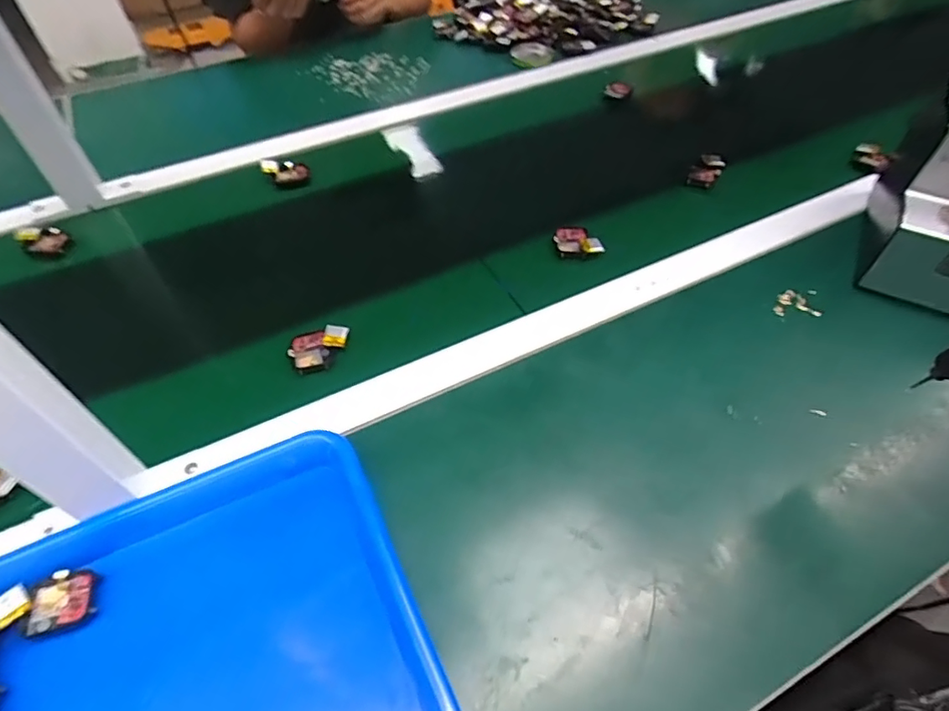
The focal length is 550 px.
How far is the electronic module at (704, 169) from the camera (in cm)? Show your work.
Opposite edges: (717, 154), (694, 186)
Physical size ~ 5.3 cm
Apparent size = sqrt((717 - 694)**2 + (186 - 154)**2) = 39 px
Distance = focal length * physical size / apparent size = 550 * 5.3 / 39 = 74.7 cm
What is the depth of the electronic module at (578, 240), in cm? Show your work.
Opposite edges: (554, 245), (602, 243)
Physical size ~ 5.4 cm
Apparent size = sqrt((602 - 554)**2 + (245 - 243)**2) = 48 px
Distance = focal length * physical size / apparent size = 550 * 5.4 / 48 = 61.9 cm
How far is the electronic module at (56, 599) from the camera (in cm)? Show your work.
Opposite edges: (27, 612), (95, 612)
Physical size ~ 4.6 cm
Apparent size = 95 - 27 = 68 px
Distance = focal length * physical size / apparent size = 550 * 4.6 / 68 = 37.2 cm
